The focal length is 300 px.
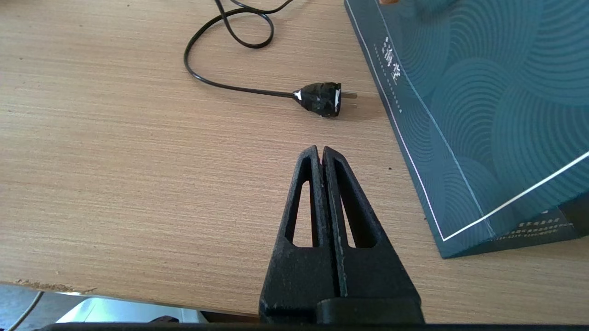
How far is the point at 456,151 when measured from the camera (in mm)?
185

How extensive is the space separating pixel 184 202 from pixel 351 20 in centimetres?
24.4

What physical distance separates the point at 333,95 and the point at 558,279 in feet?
0.71

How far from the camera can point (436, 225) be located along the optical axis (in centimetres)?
21.5

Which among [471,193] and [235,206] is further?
[235,206]

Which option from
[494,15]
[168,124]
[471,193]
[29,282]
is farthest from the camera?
[168,124]

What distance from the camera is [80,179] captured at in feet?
0.79

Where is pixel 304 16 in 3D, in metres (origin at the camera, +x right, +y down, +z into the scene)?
(0.009, -0.170, 0.335)

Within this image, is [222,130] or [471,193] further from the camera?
[222,130]

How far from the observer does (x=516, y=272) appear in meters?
0.21

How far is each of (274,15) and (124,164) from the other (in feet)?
0.74

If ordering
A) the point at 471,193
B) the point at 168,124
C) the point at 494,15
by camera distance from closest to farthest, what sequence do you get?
the point at 494,15 → the point at 471,193 → the point at 168,124

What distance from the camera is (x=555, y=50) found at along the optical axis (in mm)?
116

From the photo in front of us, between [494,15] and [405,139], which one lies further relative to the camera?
[405,139]

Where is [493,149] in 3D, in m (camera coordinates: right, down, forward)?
(0.103, -0.009, 0.155)

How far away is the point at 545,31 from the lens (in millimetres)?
119

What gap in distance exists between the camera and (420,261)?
21.6 centimetres

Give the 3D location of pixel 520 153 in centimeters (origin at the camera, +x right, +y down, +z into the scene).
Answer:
(10.5, -0.6, 13.9)

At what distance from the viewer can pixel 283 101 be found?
281 millimetres

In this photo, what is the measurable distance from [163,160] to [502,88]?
240 mm

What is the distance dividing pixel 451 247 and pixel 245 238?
0.14 metres

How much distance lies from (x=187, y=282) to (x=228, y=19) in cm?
27.9

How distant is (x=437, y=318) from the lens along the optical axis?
20.0 centimetres
